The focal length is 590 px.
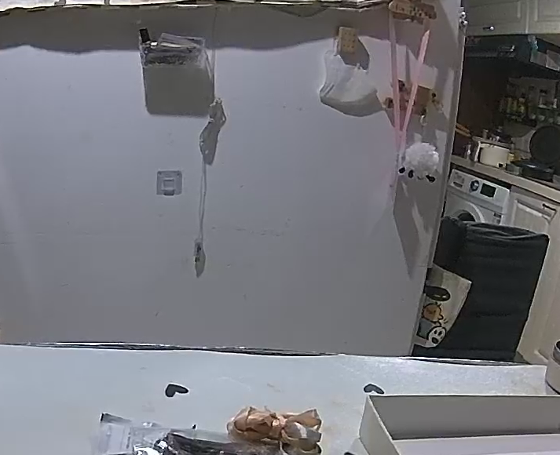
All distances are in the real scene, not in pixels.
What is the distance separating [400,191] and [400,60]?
1.067 ft

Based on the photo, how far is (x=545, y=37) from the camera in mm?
2818

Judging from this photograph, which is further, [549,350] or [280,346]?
[549,350]

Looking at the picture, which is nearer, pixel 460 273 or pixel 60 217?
pixel 60 217

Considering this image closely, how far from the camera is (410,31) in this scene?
133.4 cm

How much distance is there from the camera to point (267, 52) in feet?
4.293

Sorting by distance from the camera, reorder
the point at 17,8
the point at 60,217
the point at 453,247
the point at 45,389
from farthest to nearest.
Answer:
the point at 453,247
the point at 60,217
the point at 17,8
the point at 45,389

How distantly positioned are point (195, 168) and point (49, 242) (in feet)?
1.251

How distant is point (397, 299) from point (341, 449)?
95.5cm

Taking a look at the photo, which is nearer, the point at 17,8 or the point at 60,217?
the point at 17,8

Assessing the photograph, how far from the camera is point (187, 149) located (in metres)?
1.327

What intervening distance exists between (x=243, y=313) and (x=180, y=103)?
53.0 cm

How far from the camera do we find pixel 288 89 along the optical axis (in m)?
1.339

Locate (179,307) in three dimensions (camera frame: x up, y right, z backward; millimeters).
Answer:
(-193, -244, -1401)

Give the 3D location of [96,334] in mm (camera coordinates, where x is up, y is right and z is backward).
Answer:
(-256, -448, -1372)

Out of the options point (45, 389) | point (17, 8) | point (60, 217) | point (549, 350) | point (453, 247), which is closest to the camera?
point (45, 389)

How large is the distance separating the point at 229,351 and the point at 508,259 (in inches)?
43.39

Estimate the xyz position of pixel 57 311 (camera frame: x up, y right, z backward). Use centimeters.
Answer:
(-19.3, -53.7, -134.0)

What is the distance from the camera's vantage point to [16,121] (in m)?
1.228

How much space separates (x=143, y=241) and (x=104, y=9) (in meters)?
0.553

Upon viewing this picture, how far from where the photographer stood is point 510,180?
9.511 ft

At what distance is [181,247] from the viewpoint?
1.374m

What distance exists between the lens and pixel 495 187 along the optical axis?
3026 mm
